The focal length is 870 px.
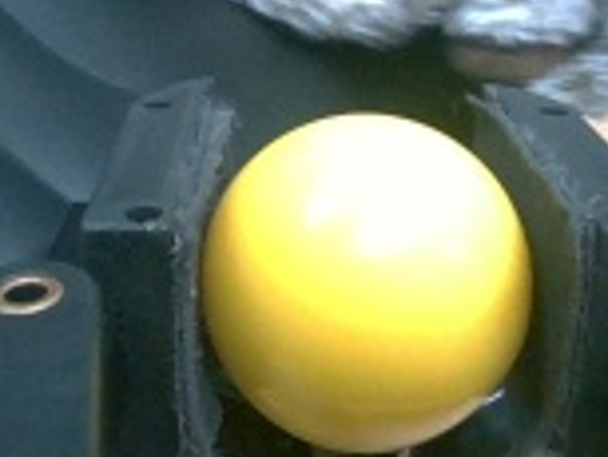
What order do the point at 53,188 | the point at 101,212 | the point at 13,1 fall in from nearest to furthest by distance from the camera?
the point at 101,212 → the point at 53,188 → the point at 13,1

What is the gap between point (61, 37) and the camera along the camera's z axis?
0.133 meters

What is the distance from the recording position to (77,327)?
0.068 metres

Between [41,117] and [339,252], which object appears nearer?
[339,252]

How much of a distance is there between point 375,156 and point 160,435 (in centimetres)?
3.3

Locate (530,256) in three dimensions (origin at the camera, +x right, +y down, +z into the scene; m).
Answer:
(0.023, 0.003, 0.090)

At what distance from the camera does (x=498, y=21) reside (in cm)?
15.4

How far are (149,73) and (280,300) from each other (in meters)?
0.068

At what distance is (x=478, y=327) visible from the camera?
8.3cm

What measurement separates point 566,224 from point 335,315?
23mm

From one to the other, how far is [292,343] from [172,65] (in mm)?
75

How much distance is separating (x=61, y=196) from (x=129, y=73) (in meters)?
0.035

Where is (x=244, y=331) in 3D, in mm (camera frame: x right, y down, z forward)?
(-6, 10, 84)

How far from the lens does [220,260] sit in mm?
86

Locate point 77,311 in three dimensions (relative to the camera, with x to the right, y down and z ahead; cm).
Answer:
(-1.8, 0.7, 6.9)

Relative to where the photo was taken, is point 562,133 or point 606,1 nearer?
point 562,133

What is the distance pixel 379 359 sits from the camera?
0.080m

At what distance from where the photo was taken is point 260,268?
0.083 meters

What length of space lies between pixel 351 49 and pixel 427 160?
3.25 inches

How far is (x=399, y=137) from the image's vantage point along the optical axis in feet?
0.293

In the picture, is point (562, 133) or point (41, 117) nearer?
point (562, 133)

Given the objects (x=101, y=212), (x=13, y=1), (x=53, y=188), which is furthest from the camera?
(x=13, y=1)

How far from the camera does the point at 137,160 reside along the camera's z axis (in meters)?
0.085
